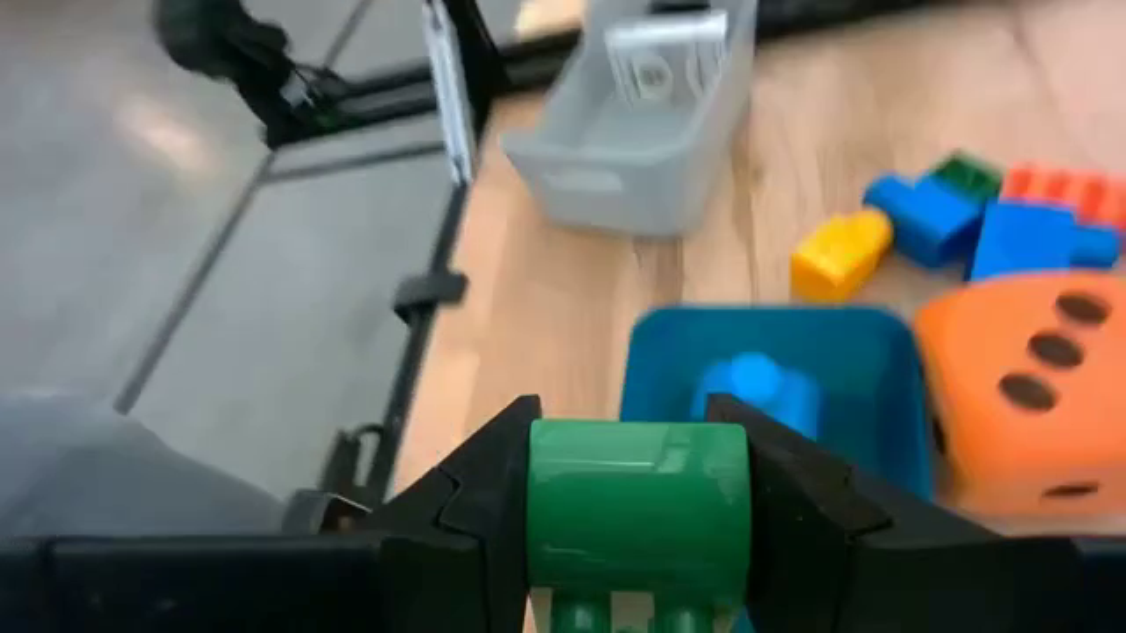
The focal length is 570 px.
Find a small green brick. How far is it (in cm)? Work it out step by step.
Position in the image: (963, 173)
Endpoints: (944, 164), (999, 191)
Span in the image = √((999 − 944)² + (191 − 164)²) = 61 px
True span ≈ 3.3 cm
Depth = focal length × true span ÷ span in the image = 570 × 3.3 ÷ 61 = 30.8 cm
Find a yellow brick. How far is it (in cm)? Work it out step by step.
Position in the image: (834, 261)
Endpoints: (816, 231), (864, 279)
Span in the image = √((864 − 816)² + (279 − 231)²) = 68 px
True span ≈ 3.9 cm
Depth = focal length × true span ÷ span in the image = 570 × 3.9 ÷ 68 = 32.7 cm
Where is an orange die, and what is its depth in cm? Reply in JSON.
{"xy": [1023, 334], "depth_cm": 21.8}
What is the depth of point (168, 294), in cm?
194.5
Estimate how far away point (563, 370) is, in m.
0.367
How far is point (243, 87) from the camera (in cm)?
57.2
